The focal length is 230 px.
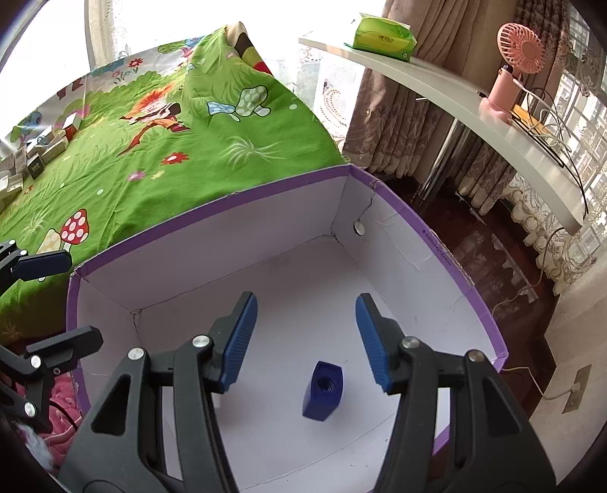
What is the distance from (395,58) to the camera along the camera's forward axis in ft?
1.176

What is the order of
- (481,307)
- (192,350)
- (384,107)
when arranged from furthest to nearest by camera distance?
(384,107), (481,307), (192,350)

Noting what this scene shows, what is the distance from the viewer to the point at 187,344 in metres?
0.071

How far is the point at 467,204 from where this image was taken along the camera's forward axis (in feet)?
4.114

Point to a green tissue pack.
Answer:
(383,36)

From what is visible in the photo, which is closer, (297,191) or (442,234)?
(297,191)

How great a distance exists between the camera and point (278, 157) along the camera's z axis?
243mm

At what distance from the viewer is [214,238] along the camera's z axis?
0.682ft

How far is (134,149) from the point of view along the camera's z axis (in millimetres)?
244

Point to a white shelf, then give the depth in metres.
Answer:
[455, 110], 0.209 metres

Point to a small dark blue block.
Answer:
(323, 390)

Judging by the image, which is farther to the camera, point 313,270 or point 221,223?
point 313,270

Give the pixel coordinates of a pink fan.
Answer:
(508, 68)

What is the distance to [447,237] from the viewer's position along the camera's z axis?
3.608ft

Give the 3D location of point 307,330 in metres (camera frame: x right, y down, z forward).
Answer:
(0.001, 0.102, 0.238)

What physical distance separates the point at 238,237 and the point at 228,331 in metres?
0.153

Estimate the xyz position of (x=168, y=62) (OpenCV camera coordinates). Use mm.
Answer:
(-355, -443, 392)

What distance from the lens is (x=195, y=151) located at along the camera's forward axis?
245 millimetres

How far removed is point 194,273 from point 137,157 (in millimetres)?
174

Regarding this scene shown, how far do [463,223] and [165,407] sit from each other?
1503mm

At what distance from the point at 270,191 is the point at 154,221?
109mm
